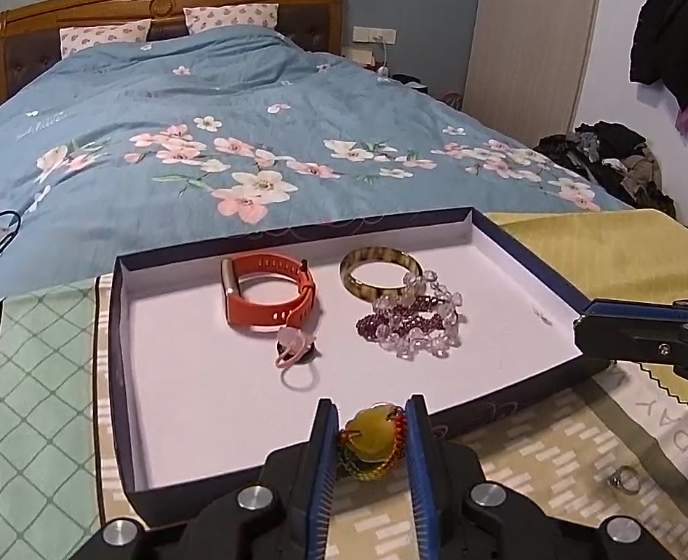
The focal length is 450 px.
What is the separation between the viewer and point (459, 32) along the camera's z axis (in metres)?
2.343

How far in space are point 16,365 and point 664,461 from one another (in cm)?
40.7

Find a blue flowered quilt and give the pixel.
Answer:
(190, 148)

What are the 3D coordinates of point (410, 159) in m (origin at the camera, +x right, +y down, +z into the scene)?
(0.130, -0.241, 0.864)

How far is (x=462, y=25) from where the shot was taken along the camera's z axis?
7.635 feet

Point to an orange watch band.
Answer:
(268, 294)

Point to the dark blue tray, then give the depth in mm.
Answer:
(124, 381), 207 mm

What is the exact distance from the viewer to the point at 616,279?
364 mm

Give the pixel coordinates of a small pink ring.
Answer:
[295,354]

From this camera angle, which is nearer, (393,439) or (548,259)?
(393,439)

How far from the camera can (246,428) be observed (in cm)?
21.6

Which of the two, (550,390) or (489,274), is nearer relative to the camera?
(550,390)

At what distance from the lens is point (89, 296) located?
0.953 feet

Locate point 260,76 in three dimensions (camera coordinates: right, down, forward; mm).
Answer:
(-316, -752, 1518)

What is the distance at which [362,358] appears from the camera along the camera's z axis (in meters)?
0.264

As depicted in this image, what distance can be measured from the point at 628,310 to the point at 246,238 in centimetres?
25.0

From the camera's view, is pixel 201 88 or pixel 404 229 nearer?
pixel 404 229

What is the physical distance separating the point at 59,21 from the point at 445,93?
2.226 m

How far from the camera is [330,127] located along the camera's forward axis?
1014 millimetres

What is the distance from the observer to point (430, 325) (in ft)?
0.947

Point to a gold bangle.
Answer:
(380, 270)

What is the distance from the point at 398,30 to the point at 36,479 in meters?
2.600
